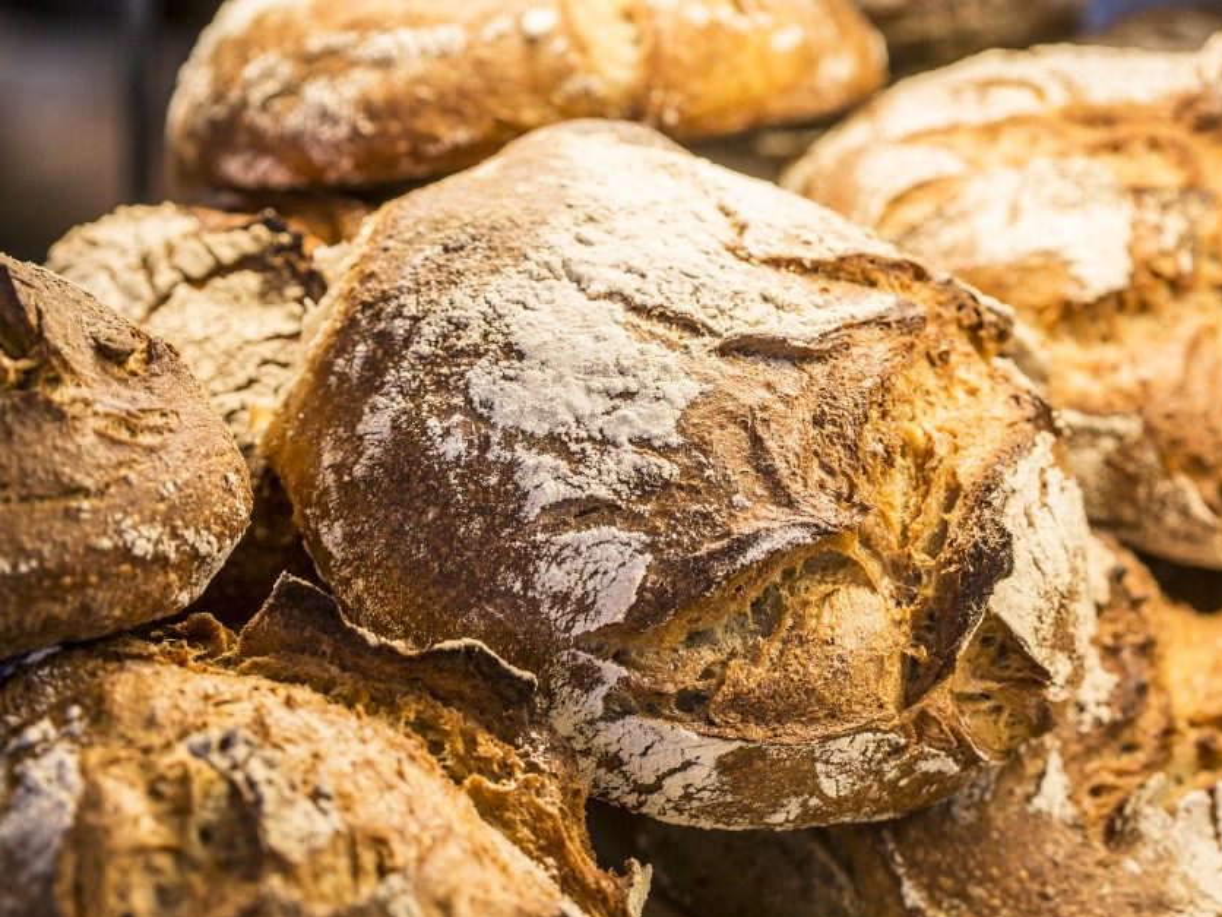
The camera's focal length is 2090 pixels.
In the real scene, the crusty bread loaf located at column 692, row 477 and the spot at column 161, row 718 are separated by one hundred fifty-three millimetres, point to point.
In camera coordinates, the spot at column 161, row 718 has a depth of five hundred eleven millimetres.
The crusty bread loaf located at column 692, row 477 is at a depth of five hundred seventy-two millimetres.
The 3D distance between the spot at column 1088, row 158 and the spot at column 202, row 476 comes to three hundred fifty-six millimetres.
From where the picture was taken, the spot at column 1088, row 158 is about seven hundred fifty-four millimetres away.
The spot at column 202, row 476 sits five hundred forty-six millimetres from the camera.
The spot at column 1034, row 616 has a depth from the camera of six hundred seven millimetres.
